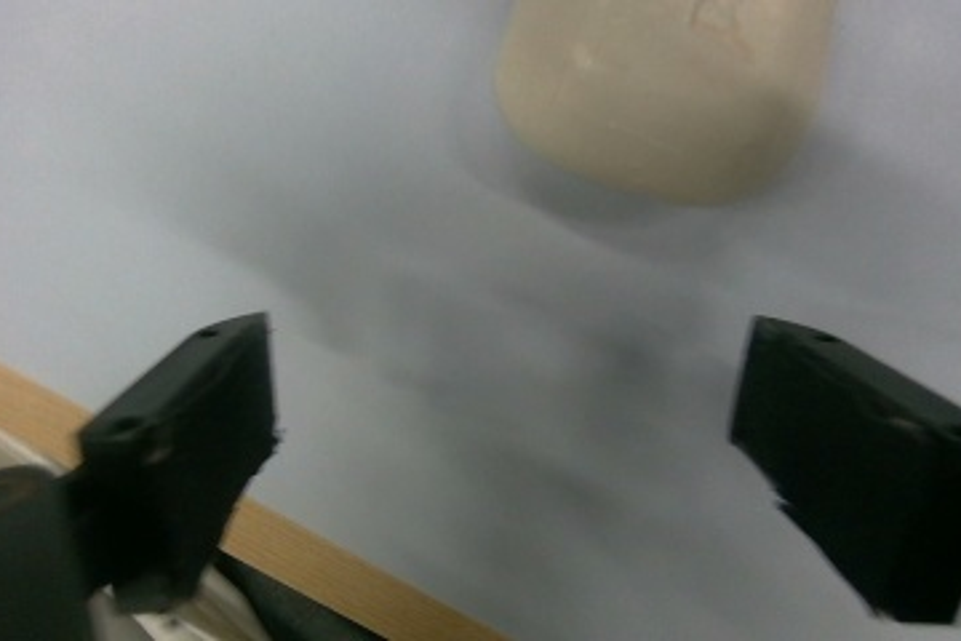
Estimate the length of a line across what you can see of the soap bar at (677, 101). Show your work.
True size ~ 5.0 cm
Edges: (497, 101), (815, 101)
Apparent size = 815 - 497 = 318 px
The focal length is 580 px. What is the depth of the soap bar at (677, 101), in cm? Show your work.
Depth = focal length * true size / apparent size = 580 * 5.0 / 318 = 9.1 cm
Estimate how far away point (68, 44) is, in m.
0.124
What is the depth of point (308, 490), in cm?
13.9
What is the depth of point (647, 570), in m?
0.133
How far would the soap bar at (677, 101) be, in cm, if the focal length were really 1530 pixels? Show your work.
Depth = focal length * true size / apparent size = 1530 * 5.0 / 318 = 24.1 cm
